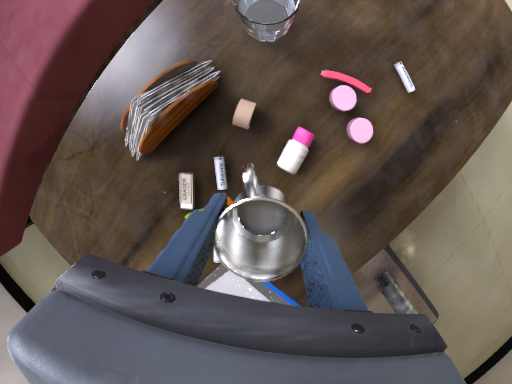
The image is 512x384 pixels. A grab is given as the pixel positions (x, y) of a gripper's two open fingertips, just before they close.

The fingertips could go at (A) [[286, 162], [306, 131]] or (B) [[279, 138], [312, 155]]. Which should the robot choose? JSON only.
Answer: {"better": "B", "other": "too_narrow"}

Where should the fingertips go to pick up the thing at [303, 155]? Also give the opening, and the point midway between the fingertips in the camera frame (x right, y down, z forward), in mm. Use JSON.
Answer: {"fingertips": [[279, 140], [310, 157]], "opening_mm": 52, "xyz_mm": [56, -61, 358]}

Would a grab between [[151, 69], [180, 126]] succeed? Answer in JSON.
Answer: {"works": true}

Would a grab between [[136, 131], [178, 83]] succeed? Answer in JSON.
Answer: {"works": false, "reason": "slips"}

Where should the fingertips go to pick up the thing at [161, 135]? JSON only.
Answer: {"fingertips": [[134, 89], [179, 127]]}

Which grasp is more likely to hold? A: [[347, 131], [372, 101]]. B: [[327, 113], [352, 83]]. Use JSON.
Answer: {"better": "B", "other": "misses"}

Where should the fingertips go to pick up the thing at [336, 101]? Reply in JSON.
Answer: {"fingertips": [[323, 104], [357, 91]]}

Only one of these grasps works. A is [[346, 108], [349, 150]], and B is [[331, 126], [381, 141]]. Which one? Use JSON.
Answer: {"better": "B", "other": "blocked"}

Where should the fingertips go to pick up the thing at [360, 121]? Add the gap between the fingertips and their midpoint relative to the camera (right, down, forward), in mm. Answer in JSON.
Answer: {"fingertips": [[356, 149], [359, 111]], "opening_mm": 57, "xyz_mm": [151, -91, 349]}

